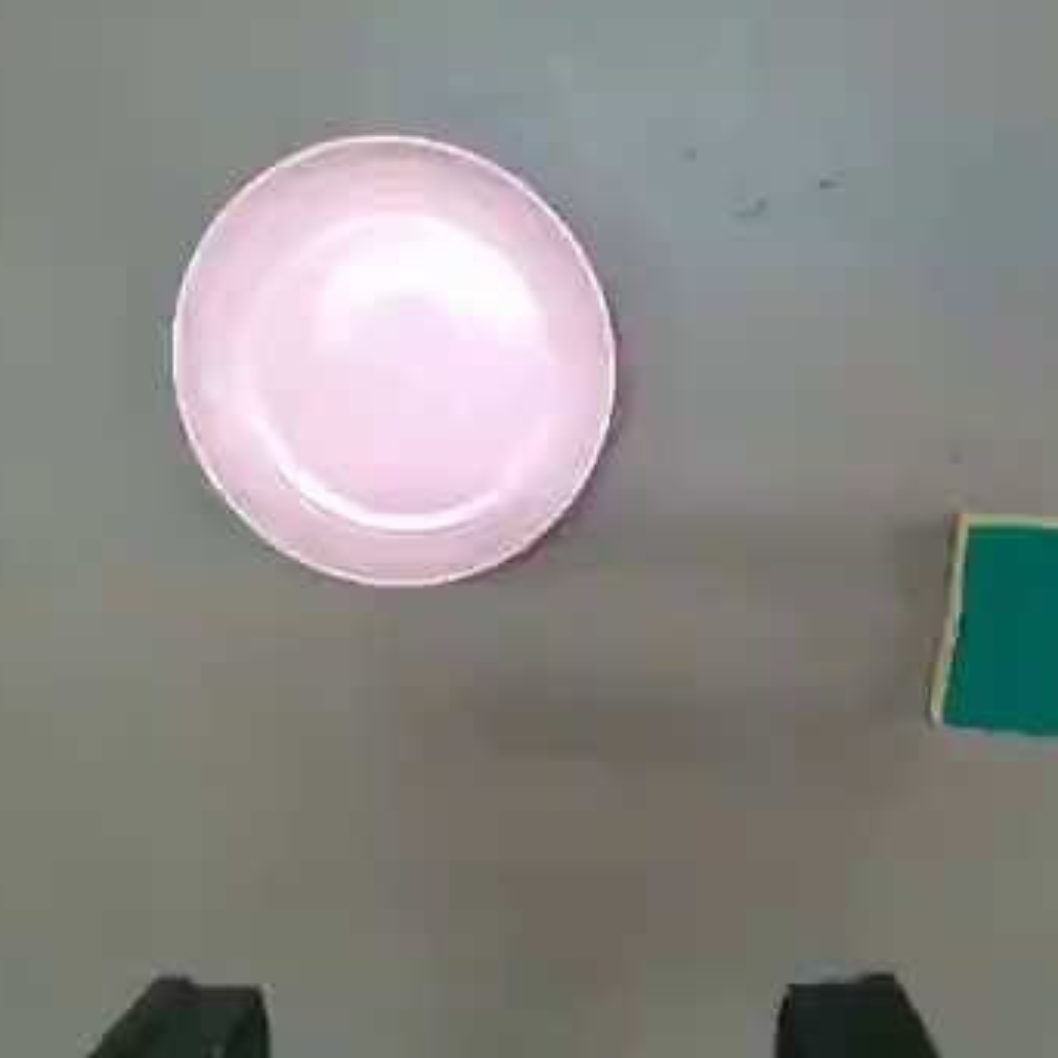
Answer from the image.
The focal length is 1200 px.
### Of two statements, 'the sponge is left of the centre' and 'the sponge is right of the centre', which is true, the second or the first?
The second

### Which of the plate at pixel (394, 357) or the sponge would throw a shadow covering less area if both stood equally far from a single light?
The sponge

### When adding a border on one side to centre the sponge, which side gets the border, right or left?
Right

### If you resized a life-size image of the plate at pixel (394, 357) to match the actual dimensions of the sponge, would you be enlarging it?
No

